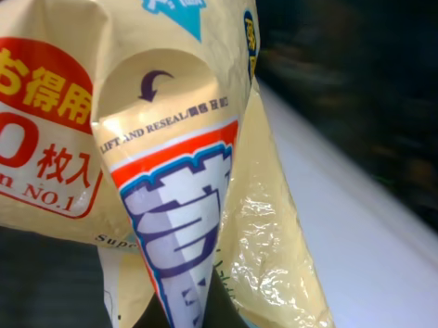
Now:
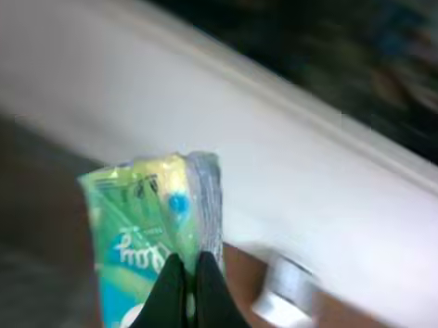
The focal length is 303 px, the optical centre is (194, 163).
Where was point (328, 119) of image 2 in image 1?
[379, 198]
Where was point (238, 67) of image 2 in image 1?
[308, 137]
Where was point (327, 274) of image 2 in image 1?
out of view
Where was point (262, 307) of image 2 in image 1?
out of view
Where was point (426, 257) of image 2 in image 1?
out of view
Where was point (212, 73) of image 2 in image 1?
[285, 138]
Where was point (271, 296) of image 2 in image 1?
out of view
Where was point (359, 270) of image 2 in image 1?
out of view
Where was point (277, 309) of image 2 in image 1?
out of view
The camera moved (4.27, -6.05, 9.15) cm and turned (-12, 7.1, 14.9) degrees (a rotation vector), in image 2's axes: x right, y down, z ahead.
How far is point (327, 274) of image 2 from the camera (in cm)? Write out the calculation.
Same point in image 1: out of view, so can't triangulate
Depth: about 68.9 cm
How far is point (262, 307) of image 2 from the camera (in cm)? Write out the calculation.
Same point in image 1: out of view, so can't triangulate
Depth: about 63.9 cm
